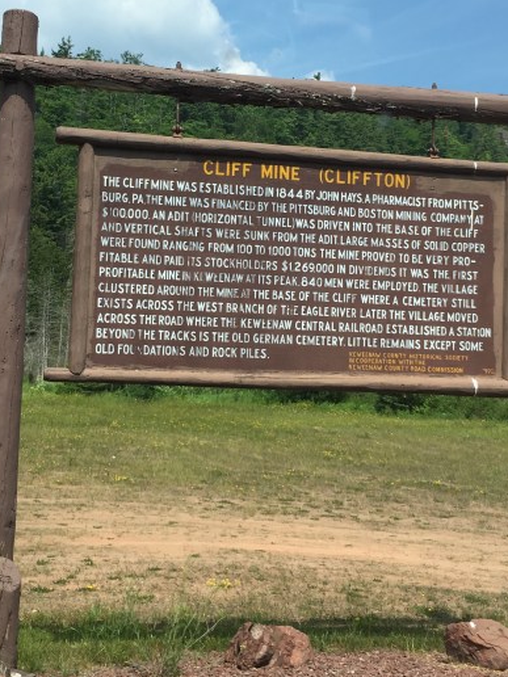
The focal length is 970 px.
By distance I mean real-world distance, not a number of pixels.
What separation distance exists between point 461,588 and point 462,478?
414 inches

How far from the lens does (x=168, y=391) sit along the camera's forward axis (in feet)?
121

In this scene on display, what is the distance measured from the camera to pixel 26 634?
26.1 ft

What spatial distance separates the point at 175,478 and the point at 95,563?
6973mm

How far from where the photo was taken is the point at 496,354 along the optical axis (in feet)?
25.2

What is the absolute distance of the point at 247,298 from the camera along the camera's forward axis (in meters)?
7.29

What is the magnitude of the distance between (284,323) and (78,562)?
5284 mm

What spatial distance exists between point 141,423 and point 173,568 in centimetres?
1626

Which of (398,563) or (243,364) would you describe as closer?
(243,364)

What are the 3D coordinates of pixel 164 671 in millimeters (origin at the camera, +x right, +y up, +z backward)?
(-622, -2289, -6939)

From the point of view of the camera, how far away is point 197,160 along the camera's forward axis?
723cm

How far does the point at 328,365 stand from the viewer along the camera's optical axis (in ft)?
24.2

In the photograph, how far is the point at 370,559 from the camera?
1229cm

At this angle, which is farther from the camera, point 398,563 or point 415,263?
point 398,563

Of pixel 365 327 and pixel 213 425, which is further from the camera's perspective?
pixel 213 425

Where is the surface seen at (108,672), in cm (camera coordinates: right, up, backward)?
(-101, -230, -692)

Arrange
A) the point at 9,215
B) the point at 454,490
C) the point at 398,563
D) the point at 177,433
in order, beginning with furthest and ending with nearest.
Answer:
the point at 177,433
the point at 454,490
the point at 398,563
the point at 9,215

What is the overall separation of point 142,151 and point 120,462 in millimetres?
13533

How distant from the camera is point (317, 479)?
19484mm

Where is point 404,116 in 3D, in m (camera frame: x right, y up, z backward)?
(1.22, 1.80, -7.76)

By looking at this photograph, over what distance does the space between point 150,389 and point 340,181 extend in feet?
91.7

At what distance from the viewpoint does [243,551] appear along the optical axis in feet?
40.0

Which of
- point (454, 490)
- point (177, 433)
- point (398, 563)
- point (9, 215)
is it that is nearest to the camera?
point (9, 215)
